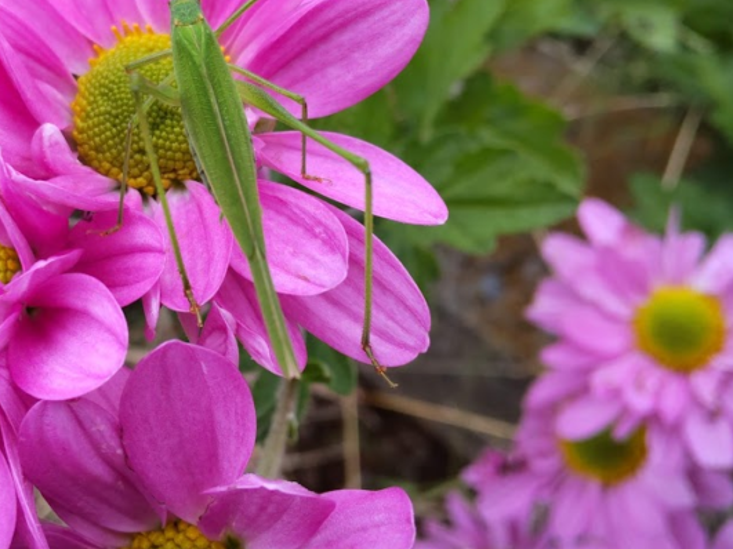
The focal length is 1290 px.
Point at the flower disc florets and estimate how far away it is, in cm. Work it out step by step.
Position in the image: (119, 113)
Opposite edges: (116, 28), (147, 195)
Size in pixels = sqrt((147 - 116)^2 + (195 - 28)^2) = 170 px
Actual size: about 1.8 cm
Depth = focal length * actual size / size in pixels = 1290 * 1.8 / 170 = 13.7 cm
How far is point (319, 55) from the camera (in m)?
0.130
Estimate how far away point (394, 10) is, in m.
0.124
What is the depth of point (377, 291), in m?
0.121
